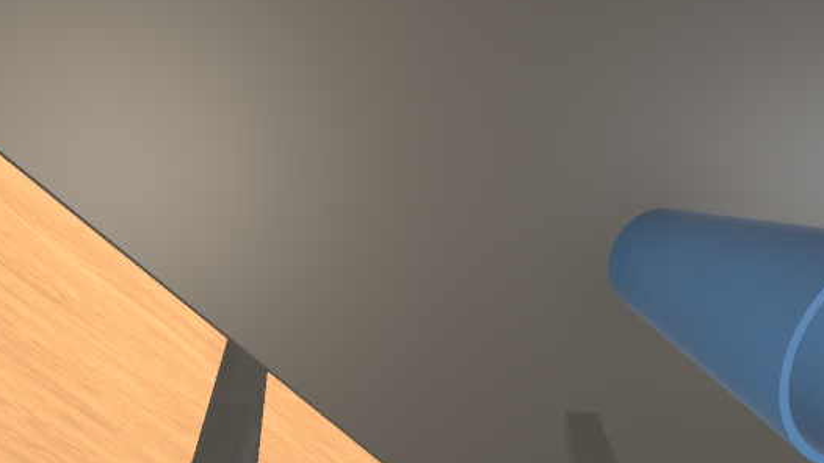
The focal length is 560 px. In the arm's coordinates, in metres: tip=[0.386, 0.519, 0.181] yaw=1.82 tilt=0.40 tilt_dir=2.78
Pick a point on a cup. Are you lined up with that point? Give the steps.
Cup: pixel (763, 310)
Going straight down, the gripper lands at: (357, 275)
Gap right in the image ≈ 0.107 m
Gap up in the image ≈ 0.013 m (measured in the arm's xy plane; from this camera angle, the point appears below the landing spot)
Image right, in the arm's axes = (cos(yaw), sin(yaw)) = (cos(1.82), sin(1.82)) = (-0.247, 0.969)
Image up, in the arm's axes = (-sin(yaw), cos(yaw)) = (-0.969, -0.247)
Move = gap right × image right + gap up × image up = 0.107 × (-0.247, 0.969) + 0.013 × (-0.969, -0.247) = (-0.039, 0.100) m
New position = tip + move = (0.386, 0.519) + (-0.039, 0.100) = (0.347, 0.619) m
Distance to move = √((-0.039)² + 0.100²) = 0.107 m
Lined up (within 0.02 m)? 0.107 ≥ 0.02, so no
